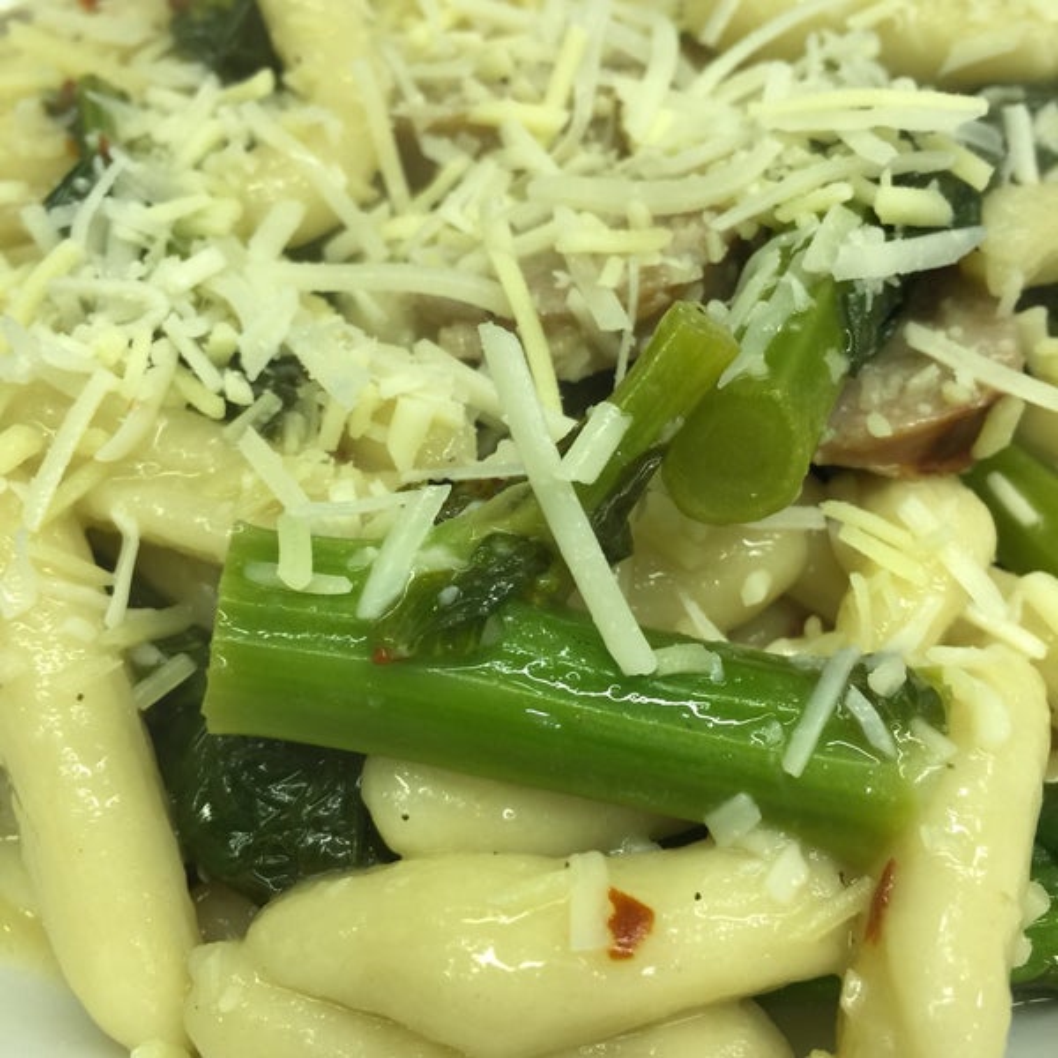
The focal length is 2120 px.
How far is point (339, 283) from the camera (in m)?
0.151
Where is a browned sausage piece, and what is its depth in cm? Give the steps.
Location: (921, 390)
Opposite edges: (863, 468), (990, 295)
Size in pixels = √((990 - 863)² + (468 - 295)²) = 215 px
Physical size ≈ 1.5 cm
Distance from the camera = focal length · physical size / size in pixels = 2120 · 1.5 / 215 = 14.8 cm
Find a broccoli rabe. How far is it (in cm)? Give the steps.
Location: (554, 660)
Opposite edges: (221, 596), (940, 723)
Size in pixels = √((940 - 221)² + (723 - 596)²) = 730 px
Physical size ≈ 4.4 cm
Distance from the camera = focal length · physical size / size in pixels = 2120 · 4.4 / 730 = 12.8 cm
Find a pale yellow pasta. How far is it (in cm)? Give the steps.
Location: (531, 951)
Opposite edges: (256, 956), (849, 924)
Size in pixels = √((849 - 256)² + (956 - 924)²) = 594 px
Physical size ≈ 3.5 cm
Distance from the camera = focal length · physical size / size in pixels = 2120 · 3.5 / 594 = 12.5 cm
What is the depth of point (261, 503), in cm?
14.1
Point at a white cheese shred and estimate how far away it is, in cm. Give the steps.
Location: (565, 506)
Opposite edges: (487, 323), (635, 672)
Size in pixels = √((635 - 487)² + (672 - 323)²) = 379 px
Physical size ≈ 2.3 cm
Distance from the camera = focal length · physical size / size in pixels = 2120 · 2.3 / 379 = 12.9 cm
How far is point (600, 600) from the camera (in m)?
0.127
